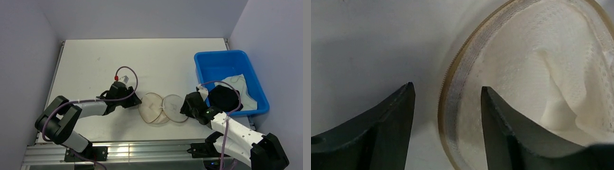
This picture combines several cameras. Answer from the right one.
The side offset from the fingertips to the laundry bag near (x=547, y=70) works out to 2.9 inches right.
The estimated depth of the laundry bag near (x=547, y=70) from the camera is 7.9 inches.
